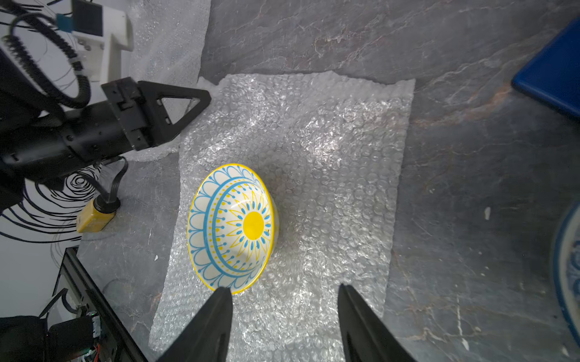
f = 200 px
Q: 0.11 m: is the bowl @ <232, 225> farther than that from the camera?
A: Yes
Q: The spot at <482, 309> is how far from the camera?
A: 0.143 m
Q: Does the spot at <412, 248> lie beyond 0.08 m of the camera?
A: Yes
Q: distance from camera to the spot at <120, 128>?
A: 0.232 m
